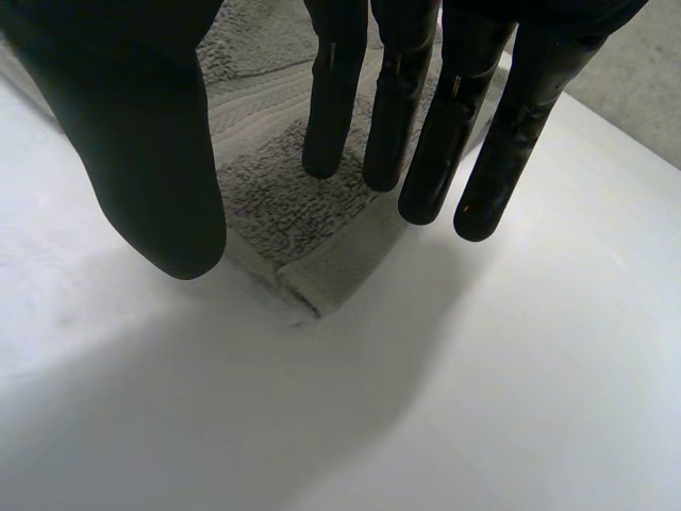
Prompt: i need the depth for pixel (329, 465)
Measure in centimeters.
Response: 10 cm

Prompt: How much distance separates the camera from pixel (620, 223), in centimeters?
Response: 27 cm

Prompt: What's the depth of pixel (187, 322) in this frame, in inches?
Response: 4 in

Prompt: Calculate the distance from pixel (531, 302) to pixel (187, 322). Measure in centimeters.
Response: 13 cm

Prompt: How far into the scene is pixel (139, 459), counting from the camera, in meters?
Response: 0.08 m

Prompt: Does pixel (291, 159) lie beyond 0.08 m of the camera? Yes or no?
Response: Yes

